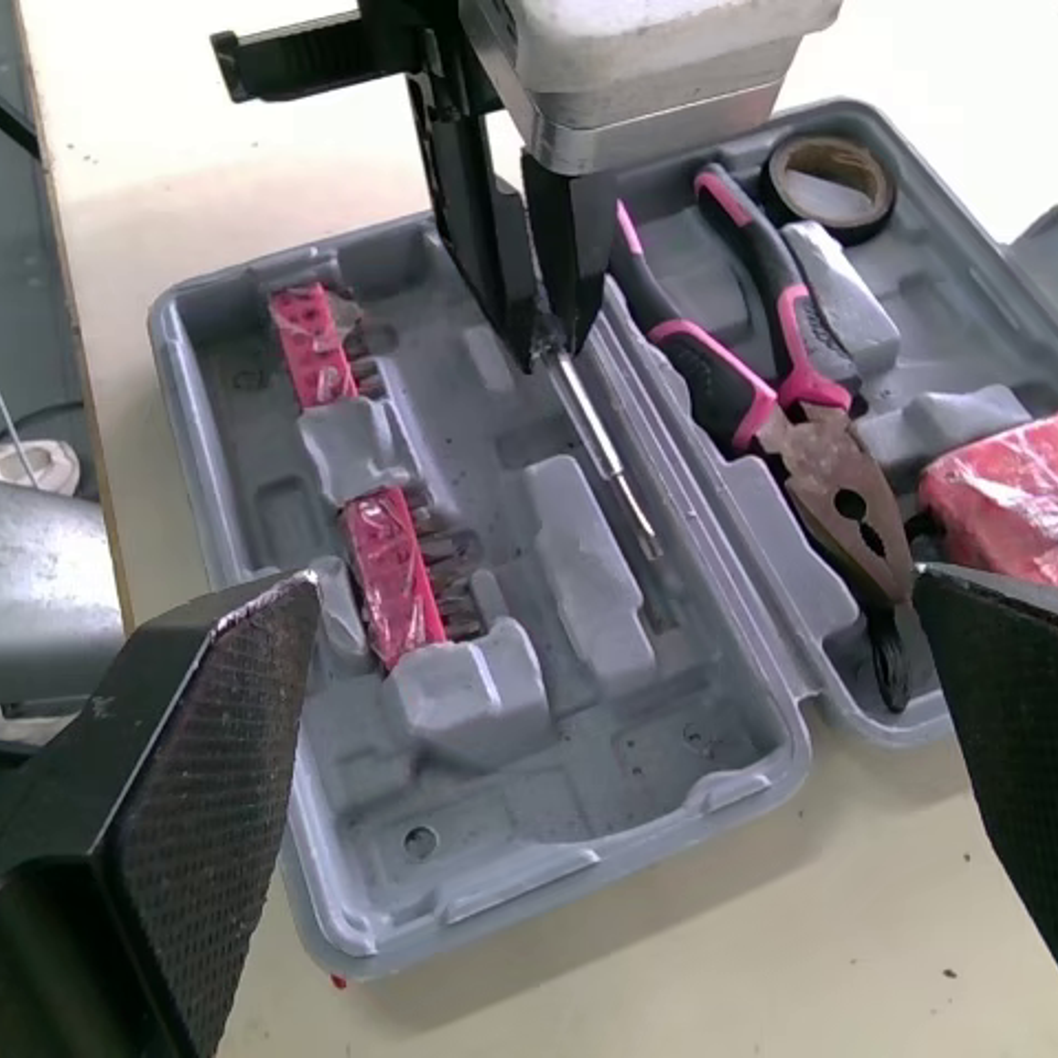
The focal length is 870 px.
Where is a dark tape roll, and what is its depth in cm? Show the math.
Location: (836, 164)
Endpoints: (767, 163), (891, 208)
Span in the image = √((891 − 767)² + (208 − 163)²) = 132 px
Physical span ≈ 4.3 cm
Depth = focal length × physical span / span in the image = 870 × 4.3 / 132 = 28.3 cm
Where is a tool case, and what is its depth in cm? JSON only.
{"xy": [492, 781], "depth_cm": 20.5}
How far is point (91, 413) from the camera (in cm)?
26.8
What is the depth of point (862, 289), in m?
0.26
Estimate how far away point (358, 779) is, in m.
0.20
